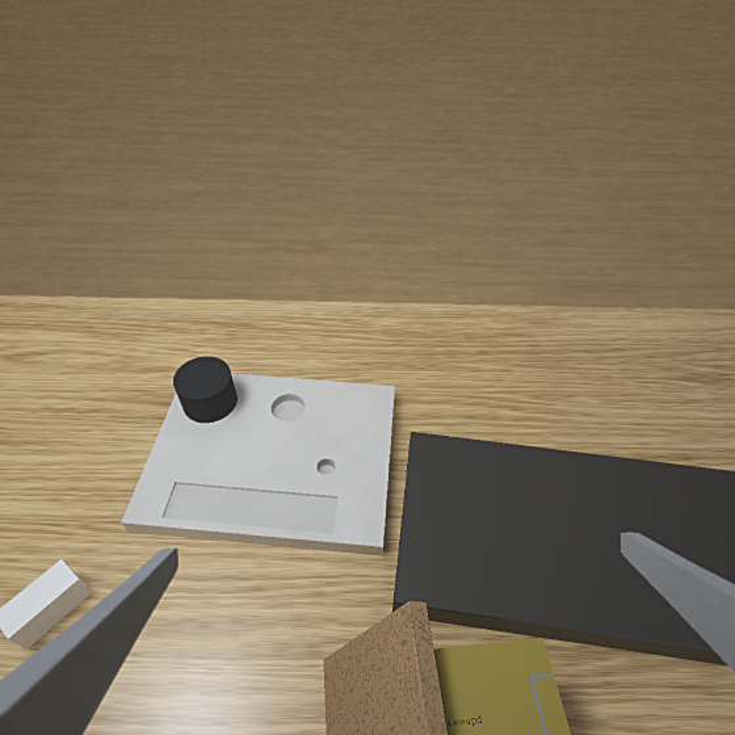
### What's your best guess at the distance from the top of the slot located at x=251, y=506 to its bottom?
About 0.003 meters.

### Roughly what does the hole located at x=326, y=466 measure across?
About 0.013 meters.

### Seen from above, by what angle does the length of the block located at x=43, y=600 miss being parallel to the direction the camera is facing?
About 38°.

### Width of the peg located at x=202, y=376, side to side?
About 0.042 meters.

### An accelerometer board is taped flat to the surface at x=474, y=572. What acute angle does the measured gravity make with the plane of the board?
About 90°.

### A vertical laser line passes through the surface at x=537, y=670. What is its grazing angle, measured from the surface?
About 90°.

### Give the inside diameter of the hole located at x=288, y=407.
About 0.027 meters.

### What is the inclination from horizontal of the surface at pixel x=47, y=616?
About 89°.

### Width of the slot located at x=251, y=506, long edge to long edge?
About 0.027 meters.

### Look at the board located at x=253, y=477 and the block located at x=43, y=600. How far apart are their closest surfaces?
About 0.038 meters.

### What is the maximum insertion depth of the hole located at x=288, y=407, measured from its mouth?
About 0.009 meters.

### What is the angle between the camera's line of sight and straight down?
About 42°.

